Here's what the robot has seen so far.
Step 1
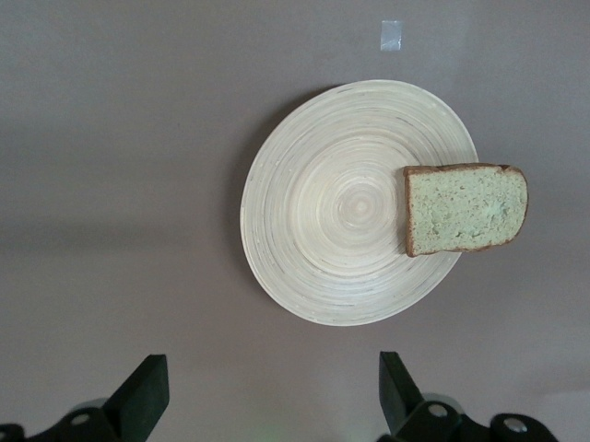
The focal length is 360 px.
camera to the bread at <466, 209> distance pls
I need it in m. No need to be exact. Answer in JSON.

{"answer_m": 0.44}

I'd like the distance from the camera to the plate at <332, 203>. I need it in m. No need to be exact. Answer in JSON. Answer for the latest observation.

{"answer_m": 0.44}

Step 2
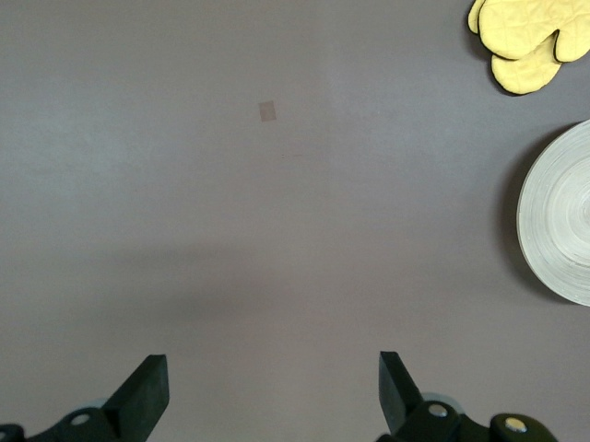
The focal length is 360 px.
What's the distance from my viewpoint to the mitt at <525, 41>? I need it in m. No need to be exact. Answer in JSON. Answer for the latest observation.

{"answer_m": 0.52}

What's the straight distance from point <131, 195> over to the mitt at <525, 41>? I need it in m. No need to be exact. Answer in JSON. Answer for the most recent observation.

{"answer_m": 0.65}

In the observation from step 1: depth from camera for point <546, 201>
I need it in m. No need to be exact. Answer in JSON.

{"answer_m": 0.53}

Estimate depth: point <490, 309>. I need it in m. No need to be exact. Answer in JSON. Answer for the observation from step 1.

{"answer_m": 0.58}

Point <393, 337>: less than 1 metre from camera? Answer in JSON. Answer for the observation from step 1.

{"answer": true}

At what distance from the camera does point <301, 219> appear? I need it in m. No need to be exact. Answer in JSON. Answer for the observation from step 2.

{"answer_m": 0.58}

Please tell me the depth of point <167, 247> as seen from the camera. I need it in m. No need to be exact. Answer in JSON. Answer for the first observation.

{"answer_m": 0.42}

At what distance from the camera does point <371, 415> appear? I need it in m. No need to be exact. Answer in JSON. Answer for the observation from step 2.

{"answer_m": 0.63}

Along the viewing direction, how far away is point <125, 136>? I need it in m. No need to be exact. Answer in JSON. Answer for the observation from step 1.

{"answer_m": 0.36}

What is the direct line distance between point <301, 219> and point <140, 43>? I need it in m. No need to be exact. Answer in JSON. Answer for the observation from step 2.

{"answer_m": 0.37}

